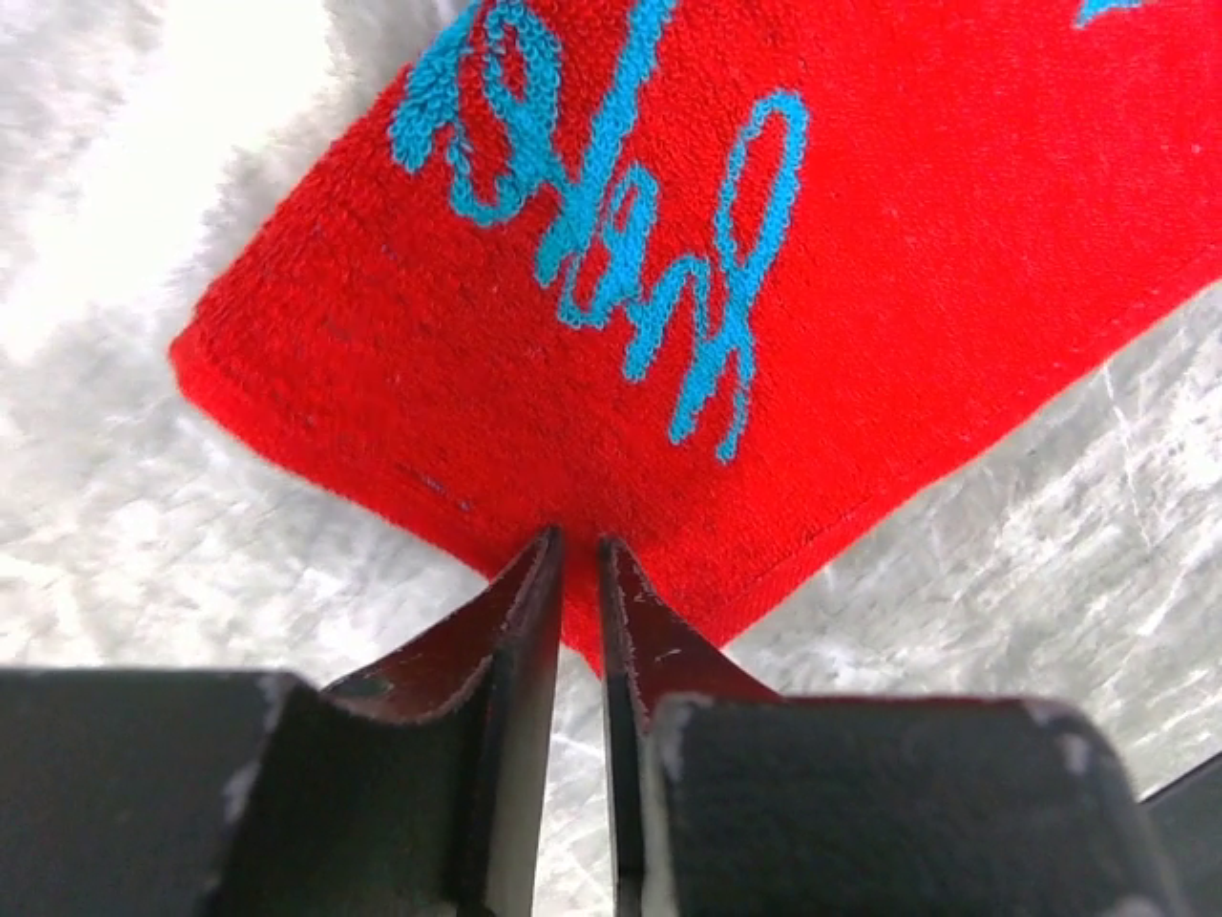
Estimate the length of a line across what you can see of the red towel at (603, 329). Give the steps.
Physical size ≈ 17.7 cm
Edges: (188, 329), (1140, 329)
Apparent size = 1140 - 188 = 952 px
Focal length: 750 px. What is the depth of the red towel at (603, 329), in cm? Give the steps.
Distance = focal length * physical size / apparent size = 750 * 17.7 / 952 = 13.9 cm
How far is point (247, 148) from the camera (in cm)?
10.8
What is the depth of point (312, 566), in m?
0.14
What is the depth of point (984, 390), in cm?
15.0
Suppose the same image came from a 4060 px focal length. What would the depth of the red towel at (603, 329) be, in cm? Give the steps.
Distance = focal length * physical size / apparent size = 4060 * 17.7 / 952 = 75.5 cm
